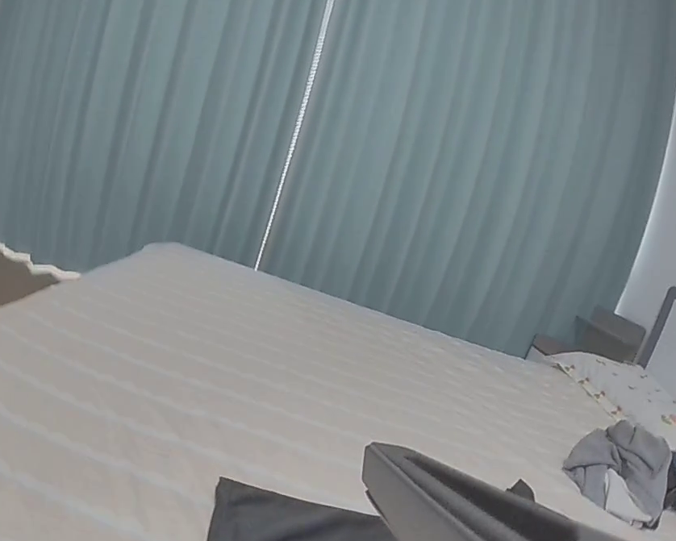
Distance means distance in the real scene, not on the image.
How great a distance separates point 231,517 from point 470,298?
1682 millimetres

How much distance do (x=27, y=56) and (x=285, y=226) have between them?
59.06 inches

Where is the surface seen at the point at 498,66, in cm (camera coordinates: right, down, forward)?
(72.5, -82.2, 172.1)

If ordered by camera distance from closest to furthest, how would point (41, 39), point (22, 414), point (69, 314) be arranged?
point (22, 414) < point (69, 314) < point (41, 39)

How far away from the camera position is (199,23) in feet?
5.050

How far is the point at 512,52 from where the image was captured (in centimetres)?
171.5

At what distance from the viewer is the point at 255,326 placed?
94.9cm

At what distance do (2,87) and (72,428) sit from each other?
200.7 centimetres

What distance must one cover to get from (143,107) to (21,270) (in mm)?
1004

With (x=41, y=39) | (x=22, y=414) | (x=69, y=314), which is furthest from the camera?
(x=41, y=39)

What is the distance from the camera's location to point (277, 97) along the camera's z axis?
164.6cm

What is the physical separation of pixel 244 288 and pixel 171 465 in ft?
2.690

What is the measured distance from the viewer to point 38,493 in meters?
0.293

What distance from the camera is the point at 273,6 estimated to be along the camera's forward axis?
5.122 ft

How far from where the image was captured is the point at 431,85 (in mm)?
1709

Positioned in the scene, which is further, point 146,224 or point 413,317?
point 413,317

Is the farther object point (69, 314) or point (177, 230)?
point (177, 230)

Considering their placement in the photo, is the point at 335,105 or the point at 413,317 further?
the point at 413,317

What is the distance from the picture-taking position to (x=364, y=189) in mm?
1771

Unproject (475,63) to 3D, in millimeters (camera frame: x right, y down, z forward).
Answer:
(620, -832, 1710)

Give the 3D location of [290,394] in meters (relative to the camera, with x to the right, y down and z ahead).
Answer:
(-0.072, 0.209, 0.703)

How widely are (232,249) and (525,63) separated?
149.9cm

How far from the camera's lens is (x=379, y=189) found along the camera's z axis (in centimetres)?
177.6
